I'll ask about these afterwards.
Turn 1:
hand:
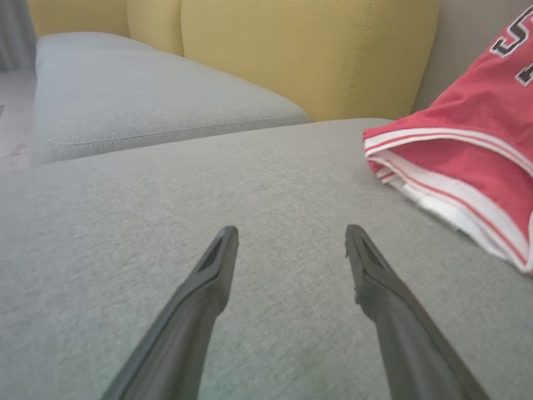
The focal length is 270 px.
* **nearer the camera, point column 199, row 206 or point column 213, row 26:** point column 199, row 206
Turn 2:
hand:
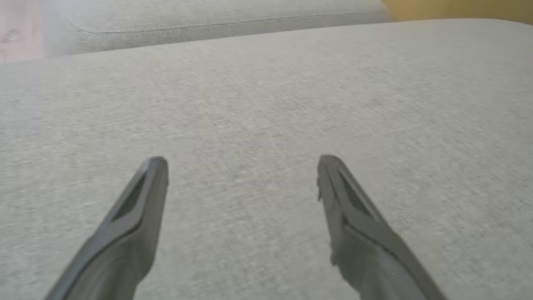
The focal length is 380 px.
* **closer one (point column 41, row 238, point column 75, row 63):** point column 41, row 238
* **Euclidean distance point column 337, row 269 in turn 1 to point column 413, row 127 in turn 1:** 15 centimetres
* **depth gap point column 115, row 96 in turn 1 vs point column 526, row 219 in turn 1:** 37 centimetres
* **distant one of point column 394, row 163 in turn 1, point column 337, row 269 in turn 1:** point column 394, row 163 in turn 1
